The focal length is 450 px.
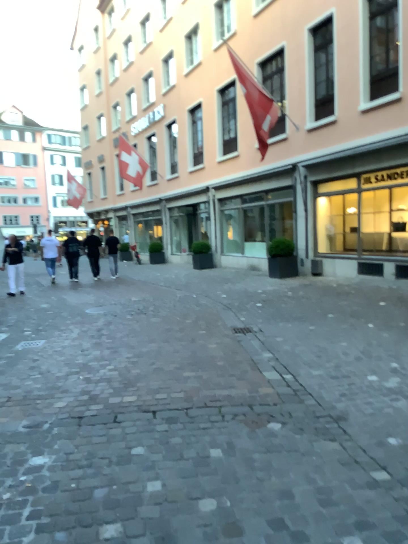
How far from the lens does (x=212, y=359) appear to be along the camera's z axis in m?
4.63

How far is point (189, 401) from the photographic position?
11.5 ft

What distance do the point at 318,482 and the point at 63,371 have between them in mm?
2902

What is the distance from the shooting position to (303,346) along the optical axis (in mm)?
4867

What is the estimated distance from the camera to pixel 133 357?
4.82 m

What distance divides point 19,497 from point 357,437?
200 centimetres

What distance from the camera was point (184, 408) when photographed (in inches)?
133

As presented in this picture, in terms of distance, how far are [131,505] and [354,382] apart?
2336 millimetres

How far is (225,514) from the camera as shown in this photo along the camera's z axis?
209cm

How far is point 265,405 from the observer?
3.41m

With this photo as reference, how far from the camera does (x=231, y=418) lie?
3.18 m

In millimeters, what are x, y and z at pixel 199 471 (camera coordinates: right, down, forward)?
(-18, 1129, 2447)

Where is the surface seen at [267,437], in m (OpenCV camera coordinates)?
(0.42, 1.11, 2.88)

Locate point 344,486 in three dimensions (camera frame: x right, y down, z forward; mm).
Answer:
(731, 1143, 2309)

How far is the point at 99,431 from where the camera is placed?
301 centimetres
